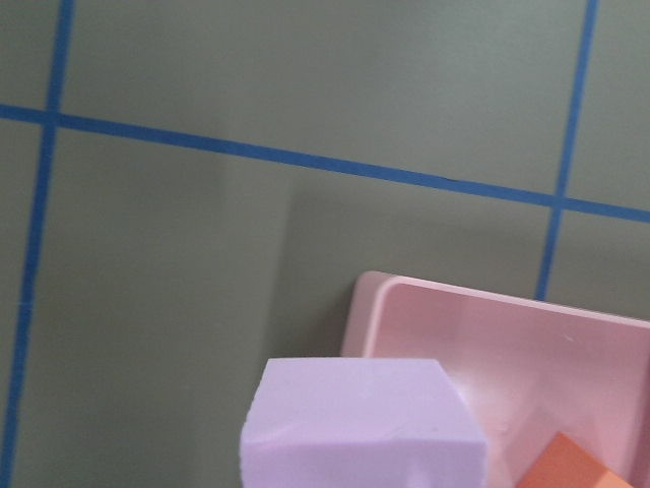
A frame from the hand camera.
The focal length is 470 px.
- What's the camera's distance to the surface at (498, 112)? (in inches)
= 15
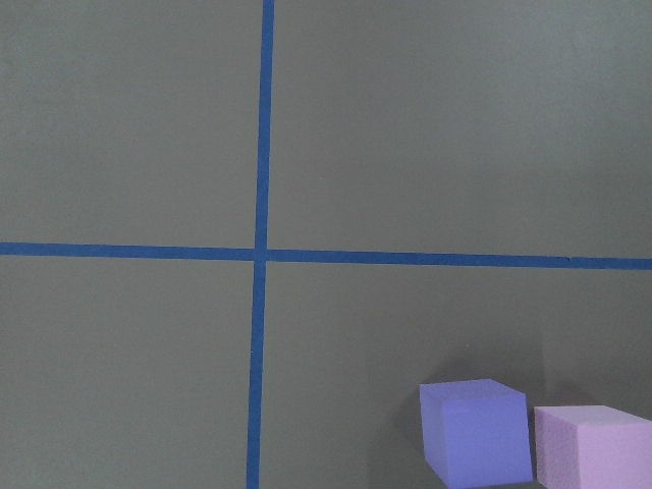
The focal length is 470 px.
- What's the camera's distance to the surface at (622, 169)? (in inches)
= 17
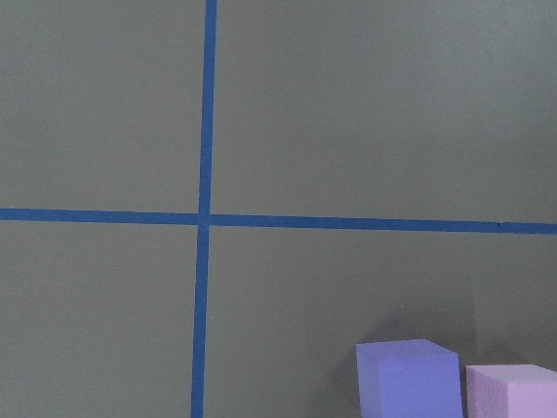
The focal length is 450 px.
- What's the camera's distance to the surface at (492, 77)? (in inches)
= 17
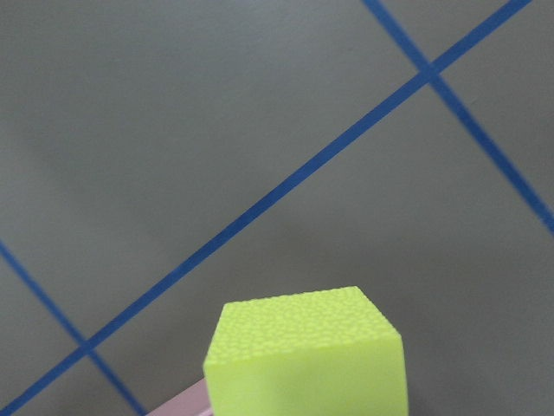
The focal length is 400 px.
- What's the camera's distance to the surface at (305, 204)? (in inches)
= 13
